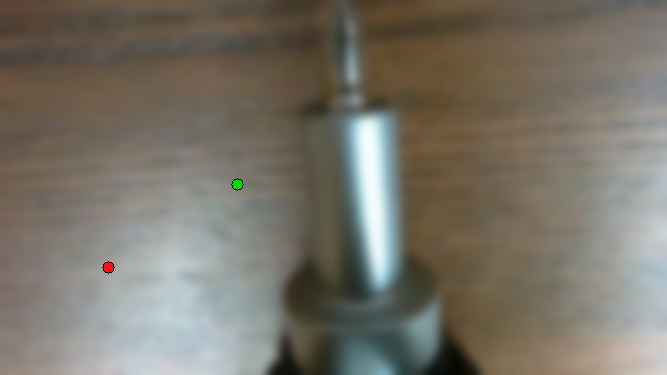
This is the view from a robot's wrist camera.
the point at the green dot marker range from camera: 8cm
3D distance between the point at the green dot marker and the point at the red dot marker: 3cm
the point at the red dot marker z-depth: 9cm
